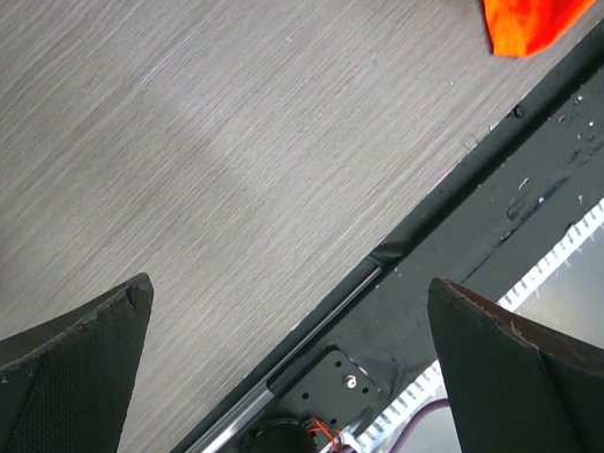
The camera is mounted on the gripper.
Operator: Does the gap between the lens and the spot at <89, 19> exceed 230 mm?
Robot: yes
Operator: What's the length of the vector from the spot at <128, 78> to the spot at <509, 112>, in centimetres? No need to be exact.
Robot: 33 cm
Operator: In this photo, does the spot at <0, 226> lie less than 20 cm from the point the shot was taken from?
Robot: no
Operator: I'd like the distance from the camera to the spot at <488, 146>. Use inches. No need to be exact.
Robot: 16 in
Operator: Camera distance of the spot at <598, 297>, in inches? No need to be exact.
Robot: 19 in
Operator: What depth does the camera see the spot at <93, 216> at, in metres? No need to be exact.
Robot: 0.34 m
